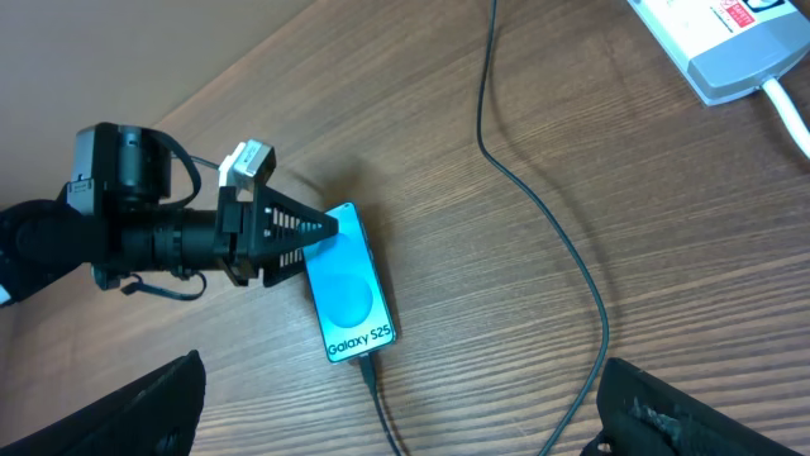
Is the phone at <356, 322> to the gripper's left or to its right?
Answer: Left
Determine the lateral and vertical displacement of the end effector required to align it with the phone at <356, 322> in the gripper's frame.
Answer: 1.6 in to the left / 6.2 in down
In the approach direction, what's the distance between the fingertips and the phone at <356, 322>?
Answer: 8.8 in
